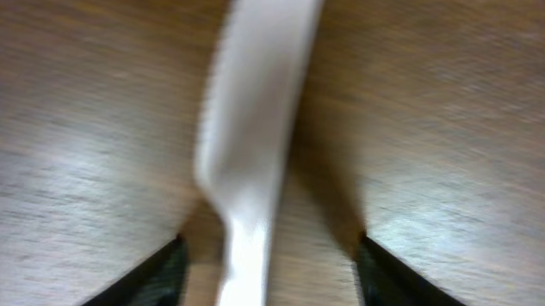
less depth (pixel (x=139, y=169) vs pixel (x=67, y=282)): pixel (x=139, y=169)
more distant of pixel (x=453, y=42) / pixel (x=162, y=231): pixel (x=162, y=231)
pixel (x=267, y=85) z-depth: 7.2 cm
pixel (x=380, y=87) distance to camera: 7.3 cm
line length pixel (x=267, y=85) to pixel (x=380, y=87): 3.0 cm
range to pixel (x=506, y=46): 6.8 cm
